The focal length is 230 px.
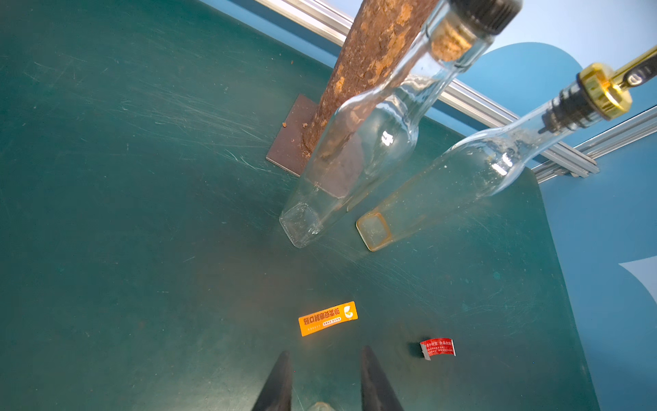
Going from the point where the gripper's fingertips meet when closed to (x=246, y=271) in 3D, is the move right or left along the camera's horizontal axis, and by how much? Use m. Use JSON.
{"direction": "left", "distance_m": 0.092}

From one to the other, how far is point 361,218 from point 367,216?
0.049 feet

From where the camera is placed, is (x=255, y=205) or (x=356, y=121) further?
(x=255, y=205)

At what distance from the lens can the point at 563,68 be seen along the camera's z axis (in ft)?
1.403

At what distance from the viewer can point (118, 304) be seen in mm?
223

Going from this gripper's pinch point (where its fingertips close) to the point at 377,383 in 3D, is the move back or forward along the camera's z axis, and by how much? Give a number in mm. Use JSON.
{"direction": "back", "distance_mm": 22}

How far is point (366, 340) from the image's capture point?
30.4 centimetres

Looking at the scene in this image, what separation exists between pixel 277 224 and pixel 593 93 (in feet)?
0.944

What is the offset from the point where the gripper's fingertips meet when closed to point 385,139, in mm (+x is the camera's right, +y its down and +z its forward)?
(39, -99, 48)

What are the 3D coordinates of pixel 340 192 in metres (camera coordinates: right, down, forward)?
(0.013, -0.023, 0.186)

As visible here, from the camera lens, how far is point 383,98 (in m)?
0.134

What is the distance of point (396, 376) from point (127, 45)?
542 mm

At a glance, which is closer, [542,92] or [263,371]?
[263,371]

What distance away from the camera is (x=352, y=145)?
0.499 ft

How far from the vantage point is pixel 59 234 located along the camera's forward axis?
0.729 feet

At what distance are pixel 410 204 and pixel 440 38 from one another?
16.8 centimetres

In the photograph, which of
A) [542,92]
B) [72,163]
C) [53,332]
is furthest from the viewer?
[542,92]

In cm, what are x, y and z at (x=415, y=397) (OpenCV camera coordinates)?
(12.2, 21.6, 30.6)

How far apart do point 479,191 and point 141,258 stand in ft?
1.092

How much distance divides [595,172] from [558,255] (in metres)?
0.195

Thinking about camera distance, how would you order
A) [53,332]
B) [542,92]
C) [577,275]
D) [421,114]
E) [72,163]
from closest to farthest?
1. [421,114]
2. [53,332]
3. [72,163]
4. [542,92]
5. [577,275]

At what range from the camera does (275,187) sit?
1.054ft

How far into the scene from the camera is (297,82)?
15.61 inches

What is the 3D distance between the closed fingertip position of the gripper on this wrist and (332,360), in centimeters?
21.4

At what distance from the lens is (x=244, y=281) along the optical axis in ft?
0.887

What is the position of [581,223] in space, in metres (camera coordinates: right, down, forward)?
(0.603, -0.002, 0.537)

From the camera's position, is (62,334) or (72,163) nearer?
(62,334)
